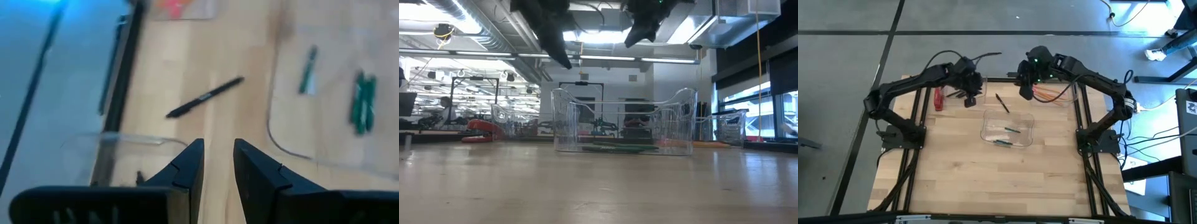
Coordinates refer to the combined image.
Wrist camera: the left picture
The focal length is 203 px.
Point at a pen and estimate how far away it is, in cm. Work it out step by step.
Location: (206, 98)
Opposite edges: (167, 118), (244, 77)
Size in pixels = √((244 − 167)² + (118 − 77)²) = 87 px
Actual size ≈ 14.8 cm
Depth = focal length × actual size ÷ size in pixels = 203 × 14.8 ÷ 87 = 34.5 cm
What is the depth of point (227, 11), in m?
0.395
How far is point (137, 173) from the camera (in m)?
0.324
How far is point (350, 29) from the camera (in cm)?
34.3
